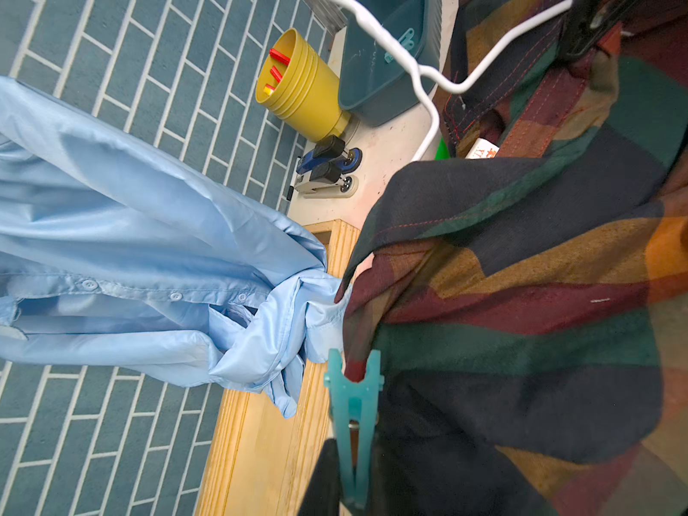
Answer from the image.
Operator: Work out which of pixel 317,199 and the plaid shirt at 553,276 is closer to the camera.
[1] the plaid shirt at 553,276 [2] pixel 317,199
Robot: 1
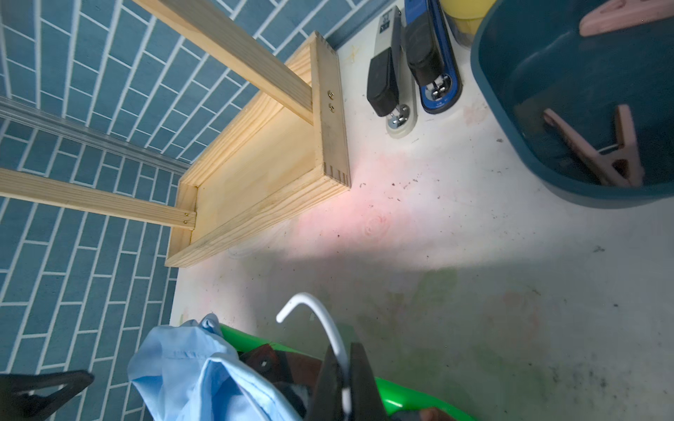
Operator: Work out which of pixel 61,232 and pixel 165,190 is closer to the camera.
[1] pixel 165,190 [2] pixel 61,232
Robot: 2
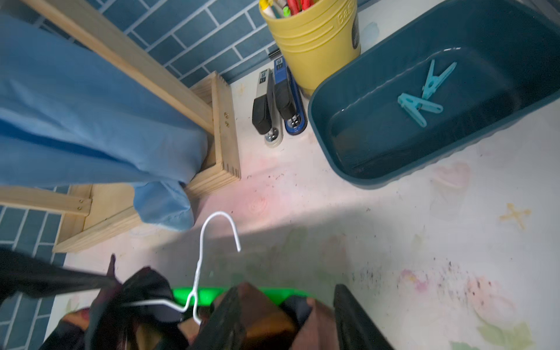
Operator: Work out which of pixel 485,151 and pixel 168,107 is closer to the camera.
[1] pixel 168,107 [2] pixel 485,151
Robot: 2
